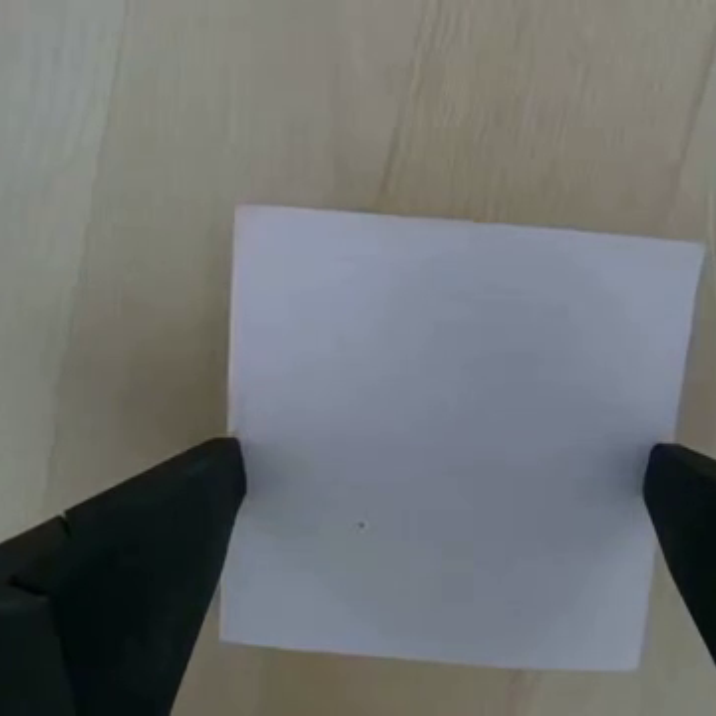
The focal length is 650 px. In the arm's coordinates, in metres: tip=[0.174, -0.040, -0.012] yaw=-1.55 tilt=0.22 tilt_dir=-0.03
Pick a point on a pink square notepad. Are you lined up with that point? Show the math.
Pink square notepad: at (460, 416)
Spot straight below the gripper: (443, 476)
Gap right in the image ≈ 0.001 m
Gap up in the image ≈ 0.011 m
Image right, in the arm's axes = (cos(yaw), sin(yaw)) = (cos(-1.55), sin(-1.55)) = (0.021, -1.000)
Image up, in the arm's axes = (-sin(yaw), cos(yaw)) = (1.000, 0.021)
Move = gap right × image right + gap up × image up = 0.001 × (0.021, -1.000) + 0.011 × (1.000, 0.021) = (0.011, -0.001) m
Goal = tip + move = (0.174, -0.040) + (0.011, -0.001) = (0.185, -0.041) m
Distance to move = √(0.011² + (-0.001)²) = 0.011 m
Lined up (within 0.02 m)? 0.011 < 0.02, so yes
